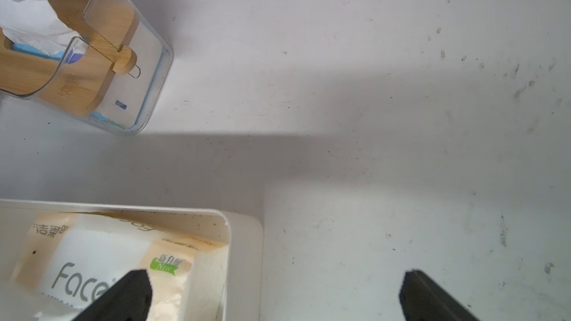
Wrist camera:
[request] Compute the x-y correction (end-effector frame, no approach) needed to point the gripper at the tissue paper at pixel (19,8). [cm] Number only. Count right and up as positive.
[reply] -19.9, 7.7
